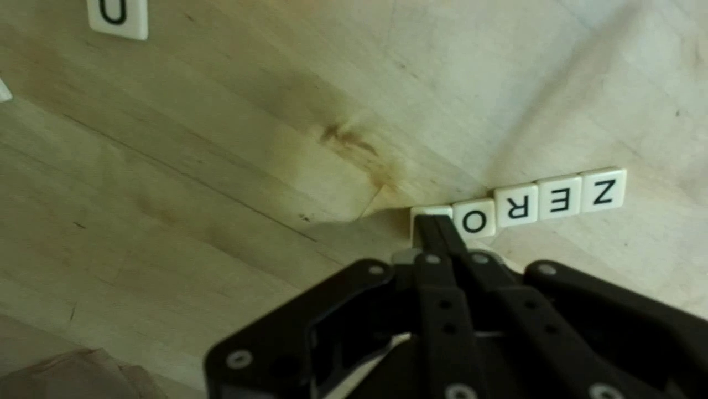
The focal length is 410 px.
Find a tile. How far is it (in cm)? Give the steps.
Pixel: (119, 25)
Opposite edges: (89, 20), (147, 20)
Size in pixels = 147 - 89 = 58 px
Actual size ≈ 2.0 cm
Distance from the camera = focal length * actual size / size in pixels = 410 * 2.0 / 58 = 14.1 cm
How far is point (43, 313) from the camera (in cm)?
20.6
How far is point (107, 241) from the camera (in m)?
0.188
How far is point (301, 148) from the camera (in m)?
0.170
